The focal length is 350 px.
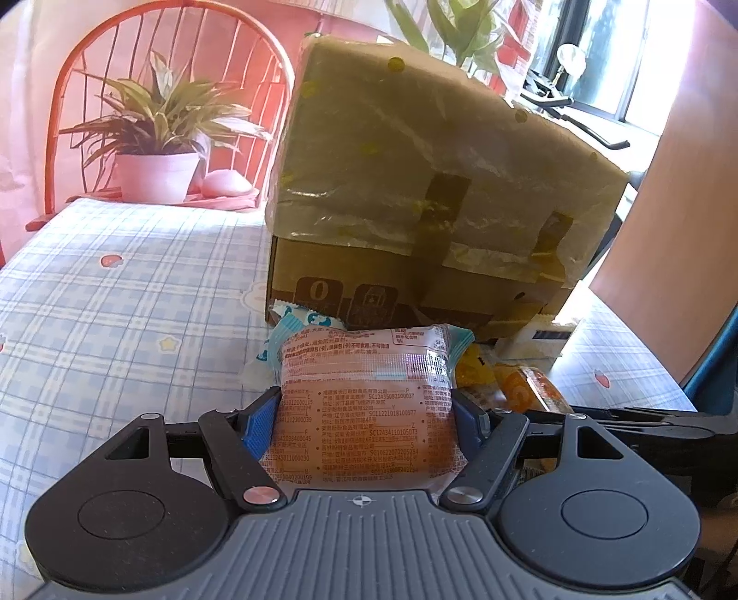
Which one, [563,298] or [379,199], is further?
[563,298]

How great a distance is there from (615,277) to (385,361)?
672 mm

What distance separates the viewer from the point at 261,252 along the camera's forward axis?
0.367 meters

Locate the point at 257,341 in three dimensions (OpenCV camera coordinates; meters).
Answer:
(-0.083, 0.022, 0.264)

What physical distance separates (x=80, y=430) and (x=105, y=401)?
0.096 ft

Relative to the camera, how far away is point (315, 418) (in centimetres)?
12.4

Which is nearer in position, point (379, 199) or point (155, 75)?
point (379, 199)

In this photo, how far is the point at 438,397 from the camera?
131 millimetres

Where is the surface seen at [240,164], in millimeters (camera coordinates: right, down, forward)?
(-200, -244, 501)

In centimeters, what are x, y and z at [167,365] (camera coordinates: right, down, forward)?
(-14.3, 3.8, 22.1)

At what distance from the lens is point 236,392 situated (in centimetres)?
22.3

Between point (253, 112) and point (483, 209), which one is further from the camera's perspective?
point (253, 112)

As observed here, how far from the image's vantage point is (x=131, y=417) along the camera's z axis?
180mm

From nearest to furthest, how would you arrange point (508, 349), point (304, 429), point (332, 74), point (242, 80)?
point (304, 429) → point (332, 74) → point (508, 349) → point (242, 80)

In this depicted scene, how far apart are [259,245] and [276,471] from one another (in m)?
0.307

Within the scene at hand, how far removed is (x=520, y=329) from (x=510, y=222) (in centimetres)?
11.2

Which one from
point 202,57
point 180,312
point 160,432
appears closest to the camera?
point 160,432

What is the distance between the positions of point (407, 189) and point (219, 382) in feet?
0.607

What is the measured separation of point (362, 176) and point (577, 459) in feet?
0.633

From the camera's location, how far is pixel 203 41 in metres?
0.334

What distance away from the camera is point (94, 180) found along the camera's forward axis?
38.6cm

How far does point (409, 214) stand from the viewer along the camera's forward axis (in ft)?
0.744

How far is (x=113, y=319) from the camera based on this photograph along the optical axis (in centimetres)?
23.5
